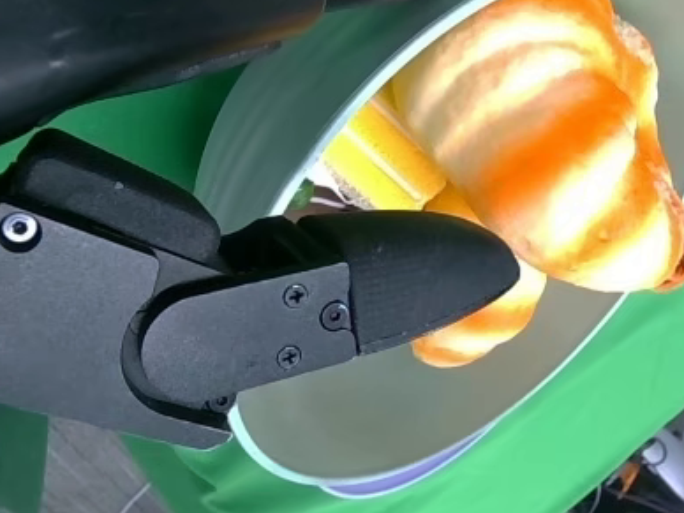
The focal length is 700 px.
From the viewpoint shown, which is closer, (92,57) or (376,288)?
(92,57)

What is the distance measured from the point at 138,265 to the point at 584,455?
697mm

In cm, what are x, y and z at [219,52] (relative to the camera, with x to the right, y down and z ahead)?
(-1.7, -2.8, 9.2)

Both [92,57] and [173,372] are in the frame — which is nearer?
[92,57]

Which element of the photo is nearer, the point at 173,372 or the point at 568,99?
the point at 173,372

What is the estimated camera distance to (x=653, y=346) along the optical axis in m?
0.635

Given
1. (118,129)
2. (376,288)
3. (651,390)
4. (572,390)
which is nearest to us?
(376,288)

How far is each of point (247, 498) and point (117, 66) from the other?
0.360 m

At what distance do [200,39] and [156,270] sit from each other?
0.116 feet

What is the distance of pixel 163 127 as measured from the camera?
23.8cm

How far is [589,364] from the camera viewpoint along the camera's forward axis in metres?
0.577

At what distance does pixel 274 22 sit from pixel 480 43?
10.3 centimetres

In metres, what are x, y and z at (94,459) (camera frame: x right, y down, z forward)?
(-0.501, 0.409, 1.419)

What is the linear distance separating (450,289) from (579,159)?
60mm

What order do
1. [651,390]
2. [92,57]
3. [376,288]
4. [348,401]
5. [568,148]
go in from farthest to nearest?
[651,390] > [348,401] > [568,148] > [376,288] > [92,57]

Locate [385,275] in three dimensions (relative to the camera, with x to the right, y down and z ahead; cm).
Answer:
(0.8, 0.3, 12.7)

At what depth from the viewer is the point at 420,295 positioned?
0.438 ft

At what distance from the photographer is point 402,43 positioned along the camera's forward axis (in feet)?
0.526

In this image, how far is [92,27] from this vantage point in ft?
0.253

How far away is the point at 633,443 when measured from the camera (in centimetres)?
78.2

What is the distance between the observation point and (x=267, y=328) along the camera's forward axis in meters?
0.116

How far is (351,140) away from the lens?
8.61 inches

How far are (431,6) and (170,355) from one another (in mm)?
107
